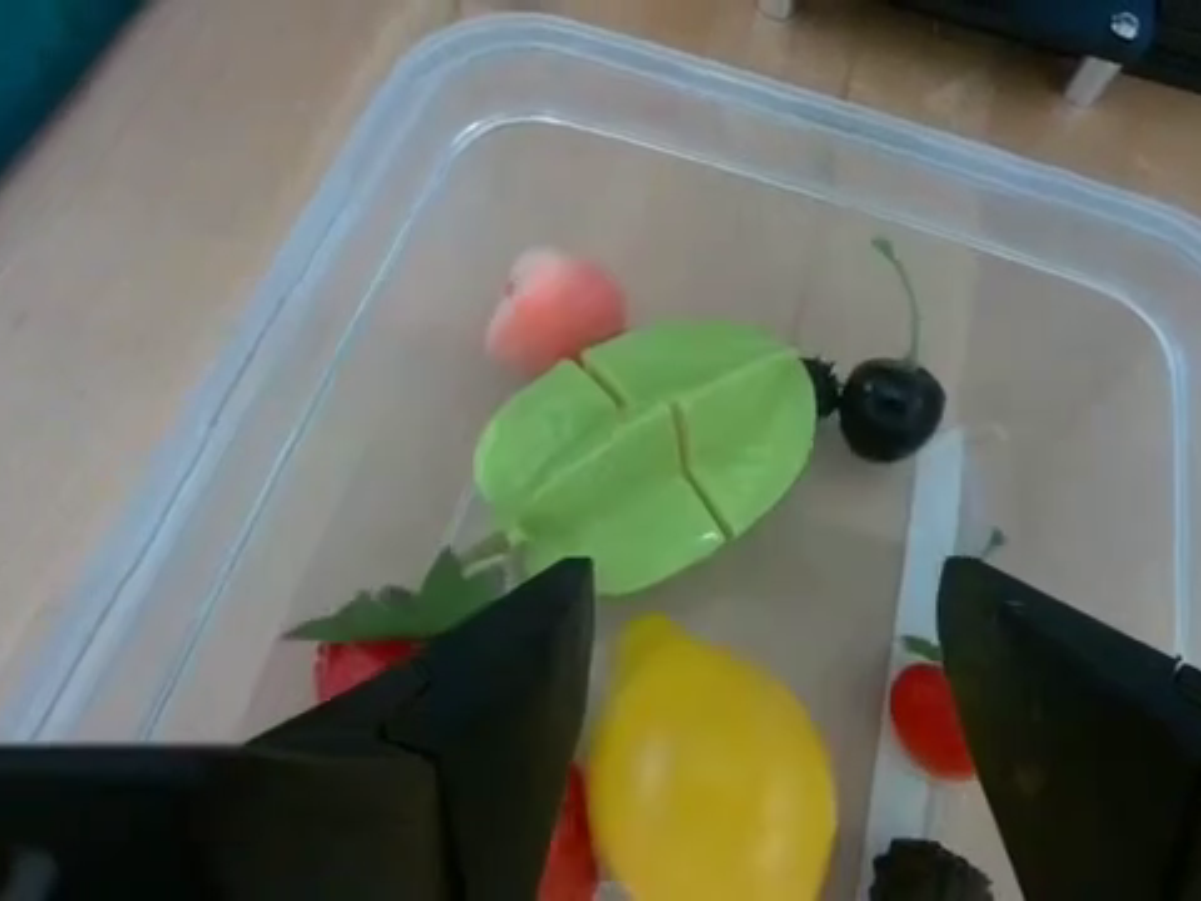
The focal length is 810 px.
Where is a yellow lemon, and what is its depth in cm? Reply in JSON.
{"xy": [704, 767], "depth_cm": 13.4}
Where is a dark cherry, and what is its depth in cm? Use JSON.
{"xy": [894, 409], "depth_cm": 18.4}
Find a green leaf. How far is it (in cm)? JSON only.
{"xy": [639, 451], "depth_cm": 14.7}
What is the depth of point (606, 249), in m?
0.22
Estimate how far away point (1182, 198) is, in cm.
25.5
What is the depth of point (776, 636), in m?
0.18
